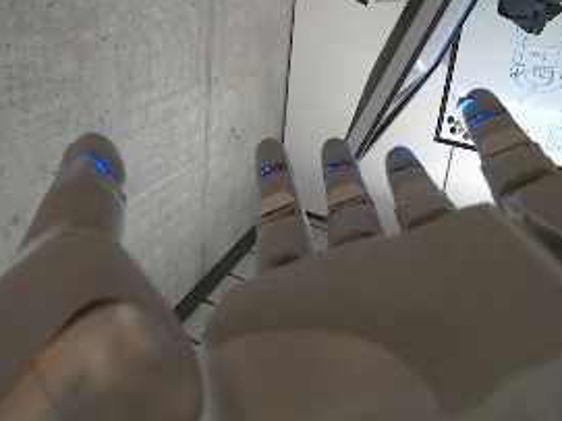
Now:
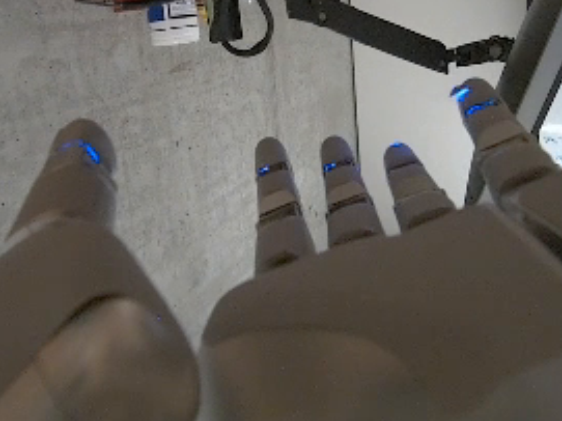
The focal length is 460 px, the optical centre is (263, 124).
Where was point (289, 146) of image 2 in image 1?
[220, 65]
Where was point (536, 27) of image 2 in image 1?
out of view
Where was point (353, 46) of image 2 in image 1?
out of view
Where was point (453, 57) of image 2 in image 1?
out of view
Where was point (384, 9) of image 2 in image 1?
out of view
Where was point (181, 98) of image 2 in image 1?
out of view
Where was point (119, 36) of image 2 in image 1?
out of view
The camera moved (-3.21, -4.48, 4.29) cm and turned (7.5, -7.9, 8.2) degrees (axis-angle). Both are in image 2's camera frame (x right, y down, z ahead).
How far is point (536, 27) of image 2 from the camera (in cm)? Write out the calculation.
Match in image 1: out of view, so can't triangulate
Estimated depth ≈ 49.3 cm
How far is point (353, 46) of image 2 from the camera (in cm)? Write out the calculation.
Match in image 1: out of view, so can't triangulate
Estimated depth ≈ 233.1 cm
